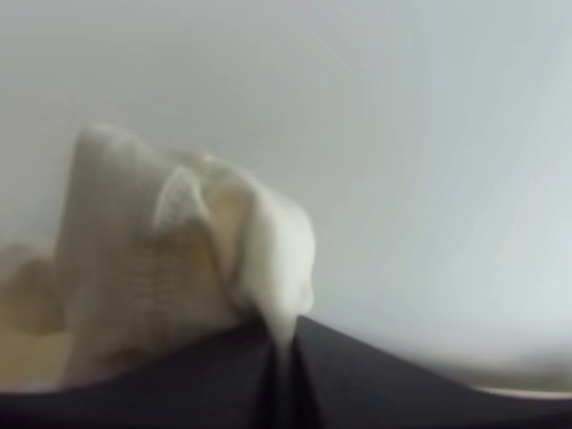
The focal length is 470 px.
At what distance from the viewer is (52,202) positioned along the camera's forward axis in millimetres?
565

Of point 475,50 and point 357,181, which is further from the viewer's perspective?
point 357,181

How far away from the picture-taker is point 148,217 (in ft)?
0.34

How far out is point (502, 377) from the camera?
0.75 m

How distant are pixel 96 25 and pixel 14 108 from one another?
154 mm

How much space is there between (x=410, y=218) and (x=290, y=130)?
0.19 m

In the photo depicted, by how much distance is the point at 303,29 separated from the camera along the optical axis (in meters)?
0.48

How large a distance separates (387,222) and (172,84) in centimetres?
31.2

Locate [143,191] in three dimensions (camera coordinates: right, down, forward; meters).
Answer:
(-0.033, -0.005, 0.107)

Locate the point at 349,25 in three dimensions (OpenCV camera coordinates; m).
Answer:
(0.068, -0.204, 0.478)

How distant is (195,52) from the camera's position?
0.49 m

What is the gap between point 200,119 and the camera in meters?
0.52

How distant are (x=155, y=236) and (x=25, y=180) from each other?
0.55m

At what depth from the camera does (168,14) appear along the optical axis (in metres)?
0.47

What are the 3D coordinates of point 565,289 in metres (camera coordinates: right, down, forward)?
(0.454, 0.124, 0.666)

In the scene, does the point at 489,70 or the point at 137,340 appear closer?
the point at 137,340

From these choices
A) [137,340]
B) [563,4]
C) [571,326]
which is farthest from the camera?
[571,326]

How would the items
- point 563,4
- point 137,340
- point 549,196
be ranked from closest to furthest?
point 137,340 → point 563,4 → point 549,196

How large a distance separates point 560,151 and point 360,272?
0.32m

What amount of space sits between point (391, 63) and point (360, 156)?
0.381 feet

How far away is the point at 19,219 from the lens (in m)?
0.58

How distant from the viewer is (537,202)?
0.59 m
